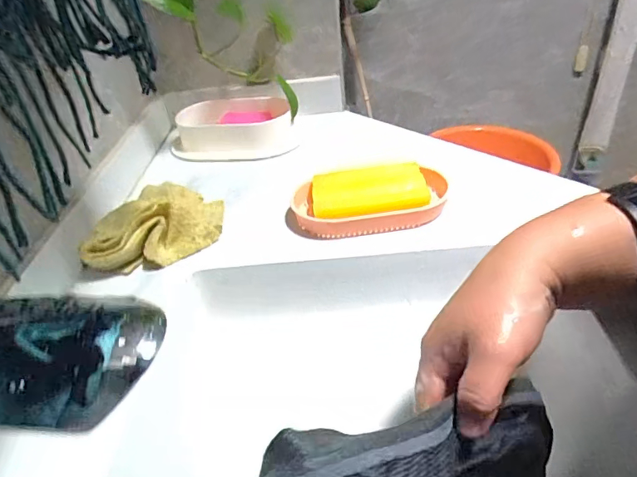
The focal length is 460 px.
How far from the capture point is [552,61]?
1380 millimetres

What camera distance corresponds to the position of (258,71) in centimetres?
63.7

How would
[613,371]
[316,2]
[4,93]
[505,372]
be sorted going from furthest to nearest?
1. [316,2]
2. [4,93]
3. [613,371]
4. [505,372]

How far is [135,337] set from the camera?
5.47 inches

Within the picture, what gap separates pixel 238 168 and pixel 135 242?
7.80 inches

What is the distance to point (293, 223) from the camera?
451 mm

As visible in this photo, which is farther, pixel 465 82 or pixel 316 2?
pixel 465 82

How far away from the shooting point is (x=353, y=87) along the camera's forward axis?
4.598 ft

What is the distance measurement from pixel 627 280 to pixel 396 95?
127.9 centimetres

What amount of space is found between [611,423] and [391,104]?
126.2cm

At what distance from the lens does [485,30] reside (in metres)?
1.351

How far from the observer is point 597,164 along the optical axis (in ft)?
4.910

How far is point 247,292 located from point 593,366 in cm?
28.1

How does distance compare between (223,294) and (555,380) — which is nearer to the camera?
(555,380)

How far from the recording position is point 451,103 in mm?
1471

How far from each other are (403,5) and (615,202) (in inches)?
47.02

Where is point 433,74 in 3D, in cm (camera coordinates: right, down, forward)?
(35.7, -50.9, 143.7)

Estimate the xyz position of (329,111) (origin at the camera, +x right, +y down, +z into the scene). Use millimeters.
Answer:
(16, -184, 675)

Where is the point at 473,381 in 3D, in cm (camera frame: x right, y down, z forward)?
(8.6, 7.9, 25.6)

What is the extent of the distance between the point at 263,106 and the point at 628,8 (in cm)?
116.9

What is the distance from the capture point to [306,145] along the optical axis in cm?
57.7

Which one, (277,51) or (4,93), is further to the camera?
(277,51)

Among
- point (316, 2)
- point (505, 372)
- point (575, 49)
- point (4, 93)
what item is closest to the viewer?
point (505, 372)
